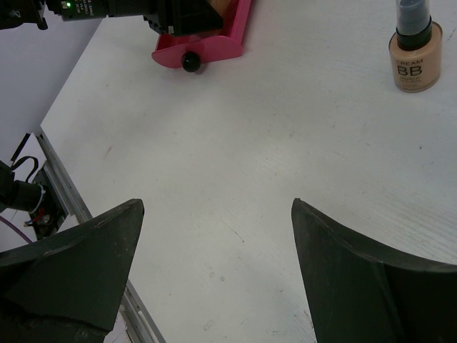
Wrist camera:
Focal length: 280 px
Report the depth value at the small tan bottle at pixel (x=415, y=46). Tell me briefly. Somewhere near 21.6 centimeters.
Is the gripper to the left of the small tan bottle at pixel (x=415, y=46) in the image? Reply YES or NO. YES
